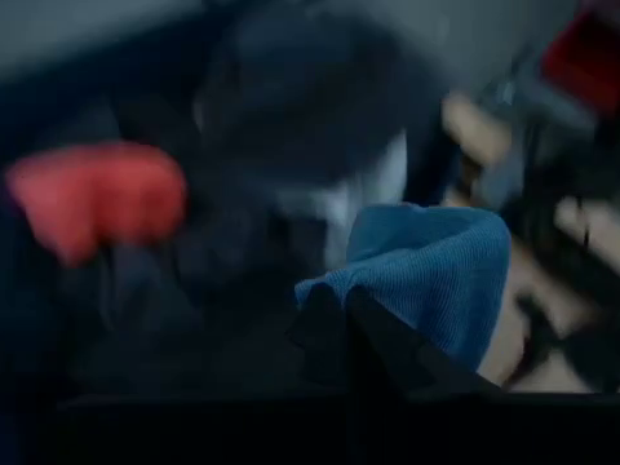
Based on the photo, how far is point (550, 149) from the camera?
1.943 feet

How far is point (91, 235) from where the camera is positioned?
27.7cm

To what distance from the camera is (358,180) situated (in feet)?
1.02

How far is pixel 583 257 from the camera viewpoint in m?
0.61

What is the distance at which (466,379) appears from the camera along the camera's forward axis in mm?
62

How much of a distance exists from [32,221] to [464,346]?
0.895ft

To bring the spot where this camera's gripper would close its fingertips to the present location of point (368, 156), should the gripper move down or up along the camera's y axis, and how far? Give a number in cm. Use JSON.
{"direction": "up", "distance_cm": 7.4}

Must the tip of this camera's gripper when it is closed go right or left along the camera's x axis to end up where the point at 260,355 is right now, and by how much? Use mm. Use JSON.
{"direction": "left", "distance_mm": 43}

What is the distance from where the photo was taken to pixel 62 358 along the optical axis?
273 mm

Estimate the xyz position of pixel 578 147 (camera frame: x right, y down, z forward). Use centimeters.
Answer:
(35.1, -11.1, 54.7)

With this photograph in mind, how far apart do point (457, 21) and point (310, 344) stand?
2.15 metres

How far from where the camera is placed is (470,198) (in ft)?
2.08

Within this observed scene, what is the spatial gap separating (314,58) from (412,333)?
0.24m

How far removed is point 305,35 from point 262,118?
0.206 ft

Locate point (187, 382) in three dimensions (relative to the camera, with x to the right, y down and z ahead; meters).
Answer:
(-0.079, 0.097, 0.267)

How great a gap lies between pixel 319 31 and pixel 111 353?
24.9 cm

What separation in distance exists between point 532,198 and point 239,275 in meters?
0.49

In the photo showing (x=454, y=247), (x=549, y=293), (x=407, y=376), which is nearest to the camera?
(x=407, y=376)

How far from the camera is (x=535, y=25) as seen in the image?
1828 millimetres

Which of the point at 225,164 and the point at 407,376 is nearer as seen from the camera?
the point at 407,376

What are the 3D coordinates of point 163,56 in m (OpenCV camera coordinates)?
(-0.128, -0.153, 0.363)

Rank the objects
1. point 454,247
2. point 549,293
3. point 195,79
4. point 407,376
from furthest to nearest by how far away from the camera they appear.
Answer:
point 549,293, point 195,79, point 454,247, point 407,376

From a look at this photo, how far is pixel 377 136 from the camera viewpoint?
29.3cm

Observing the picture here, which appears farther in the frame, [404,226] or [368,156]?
[368,156]

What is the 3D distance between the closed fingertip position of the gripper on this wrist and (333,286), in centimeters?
0.7

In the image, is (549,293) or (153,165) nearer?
(153,165)

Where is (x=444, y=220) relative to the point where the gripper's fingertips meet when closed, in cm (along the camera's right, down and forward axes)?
(3.5, -2.4, 2.9)
